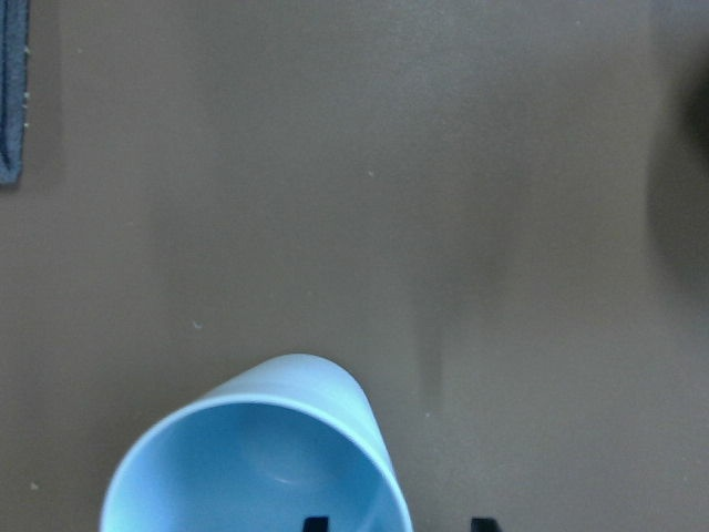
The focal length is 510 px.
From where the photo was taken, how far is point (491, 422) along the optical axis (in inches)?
8.05

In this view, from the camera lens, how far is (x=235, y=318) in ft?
0.67

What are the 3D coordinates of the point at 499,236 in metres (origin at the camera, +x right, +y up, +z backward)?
(0.056, 0.011, -0.199)

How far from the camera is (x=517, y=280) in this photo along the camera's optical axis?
0.657 feet

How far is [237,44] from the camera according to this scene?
0.650ft

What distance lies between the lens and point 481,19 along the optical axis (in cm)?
19.4

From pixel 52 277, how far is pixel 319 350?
112 mm

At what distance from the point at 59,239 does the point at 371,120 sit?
0.439 ft

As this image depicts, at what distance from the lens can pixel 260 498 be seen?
20.2cm

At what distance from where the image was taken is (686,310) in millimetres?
199

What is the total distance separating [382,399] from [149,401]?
0.10 meters

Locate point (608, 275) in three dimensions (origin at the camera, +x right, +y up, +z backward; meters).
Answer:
(0.098, -0.004, -0.199)

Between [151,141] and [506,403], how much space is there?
17.5 centimetres

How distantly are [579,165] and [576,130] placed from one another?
0.01 meters

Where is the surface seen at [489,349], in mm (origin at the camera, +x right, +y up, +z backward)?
(53, -34, -203)

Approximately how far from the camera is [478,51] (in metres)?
0.20

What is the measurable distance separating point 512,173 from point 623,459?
0.401 feet

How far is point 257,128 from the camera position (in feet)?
0.66
